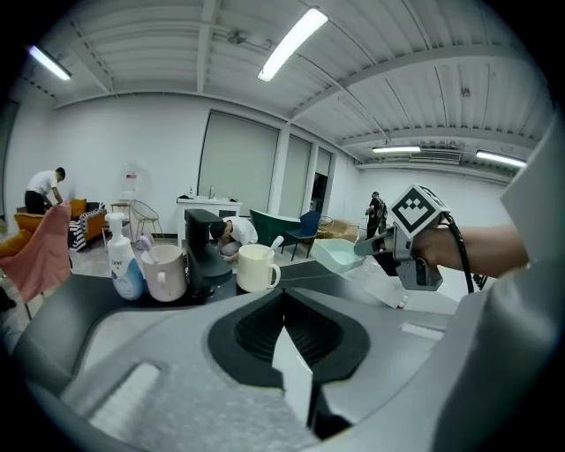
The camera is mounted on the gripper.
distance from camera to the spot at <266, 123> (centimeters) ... 249
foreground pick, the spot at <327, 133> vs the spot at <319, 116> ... spot at <319, 116>
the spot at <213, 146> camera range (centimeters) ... 220
